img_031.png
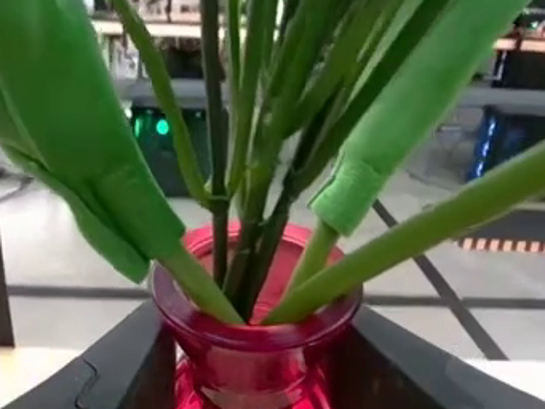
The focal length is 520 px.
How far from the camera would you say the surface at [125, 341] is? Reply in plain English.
7.7 cm from the camera.
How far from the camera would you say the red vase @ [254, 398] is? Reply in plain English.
Somewhere near 8.7 cm.
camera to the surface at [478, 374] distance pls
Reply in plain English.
Estimated at 7.2 cm.
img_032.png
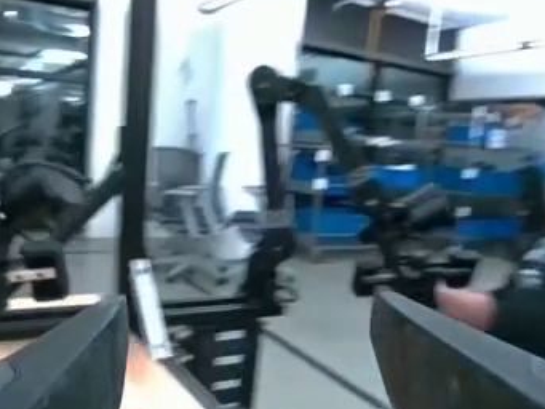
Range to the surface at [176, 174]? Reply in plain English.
The depth is 422.2 cm.
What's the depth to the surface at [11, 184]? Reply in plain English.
That's 51.3 cm.
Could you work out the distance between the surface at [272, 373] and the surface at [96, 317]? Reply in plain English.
Best guess: 268.4 cm.
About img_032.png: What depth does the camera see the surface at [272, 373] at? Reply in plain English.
That's 263.6 cm.
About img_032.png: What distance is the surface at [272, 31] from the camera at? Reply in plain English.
It's about 460.2 cm away.
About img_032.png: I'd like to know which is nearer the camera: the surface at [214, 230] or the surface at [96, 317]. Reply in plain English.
The surface at [96, 317] sits closer.
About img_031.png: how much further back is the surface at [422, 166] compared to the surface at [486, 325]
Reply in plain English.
146.0 cm behind.
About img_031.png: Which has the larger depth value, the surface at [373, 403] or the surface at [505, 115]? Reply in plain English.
That's the surface at [505, 115].
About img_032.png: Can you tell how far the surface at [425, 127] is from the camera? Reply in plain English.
563.5 cm from the camera.
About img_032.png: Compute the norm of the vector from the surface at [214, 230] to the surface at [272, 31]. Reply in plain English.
The distance is about 184.6 cm.
